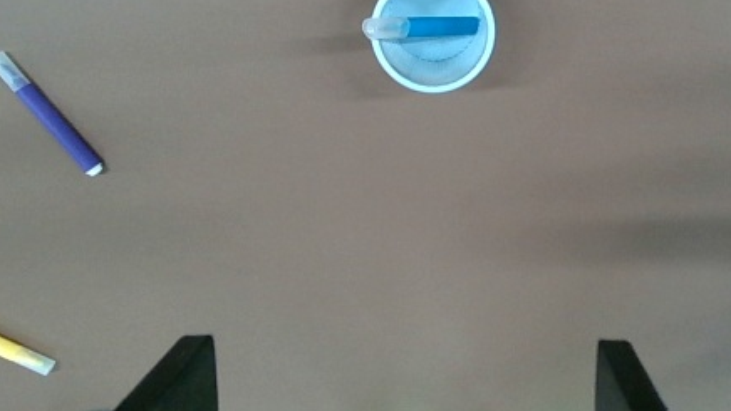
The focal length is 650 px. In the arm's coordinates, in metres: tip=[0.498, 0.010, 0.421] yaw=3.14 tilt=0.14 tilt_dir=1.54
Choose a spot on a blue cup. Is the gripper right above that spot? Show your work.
Blue cup: at (436, 67)
Spot straight below the gripper: (437, 88)
Offset right in the picture ≈ -0.002 m
Offset up in the picture ≈ 0.006 m
Picture right, in the arm's axes = (cos(yaw), sin(yaw)) = (cos(3.14), sin(3.14)) = (-1.000, 0.002)
Picture up, in the arm's axes = (-sin(yaw), cos(yaw)) = (-0.002, -1.000)
Move = offset right × picture right + offset up × picture up = -0.002 × (-1.000, 0.002) + 0.006 × (-0.002, -1.000) = (0.002, -0.006) m
Goal = tip + move = (0.498, 0.010) + (0.002, -0.006) = (0.500, 0.004) m
Distance to move = √(0.002² + (-0.006)²) = 0.006 m
Lined up (within 0.02 m)? 0.006 < 0.02, so yes
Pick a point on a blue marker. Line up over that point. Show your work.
Blue marker: at (436, 29)
Spot straight below the gripper: (437, 88)
Offset right in the picture ≈ -0.001 m
Offset up in the picture ≈ 0.039 m
Picture right, in the arm's axes = (cos(yaw), sin(yaw)) = (cos(3.14), sin(3.14)) = (-1.000, 0.002)
Picture up, in the arm's axes = (-sin(yaw), cos(yaw)) = (-0.002, -1.000)
Move = offset right × picture right + offset up × picture up = -0.001 × (-1.000, 0.002) + 0.039 × (-0.002, -1.000) = (0.001, -0.039) m
Goal = tip + move = (0.498, 0.010) + (0.001, -0.039) = (0.499, -0.029) m
Distance to move = √(0.001² + (-0.039)²) = 0.039 m
Lined up to begin with (within 0.02 m)? 0.039 ≥ 0.02, so no
